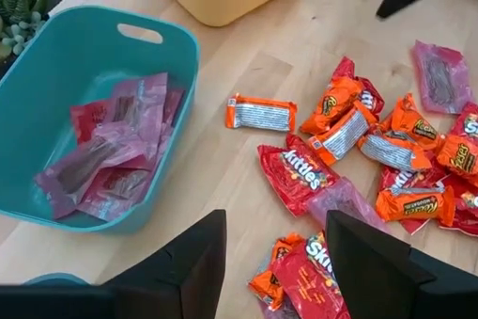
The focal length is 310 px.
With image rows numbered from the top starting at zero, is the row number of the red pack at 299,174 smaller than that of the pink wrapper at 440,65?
no
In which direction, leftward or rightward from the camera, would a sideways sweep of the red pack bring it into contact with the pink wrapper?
rightward
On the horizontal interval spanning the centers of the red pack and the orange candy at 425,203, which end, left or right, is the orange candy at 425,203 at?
right
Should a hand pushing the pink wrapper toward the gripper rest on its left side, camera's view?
no
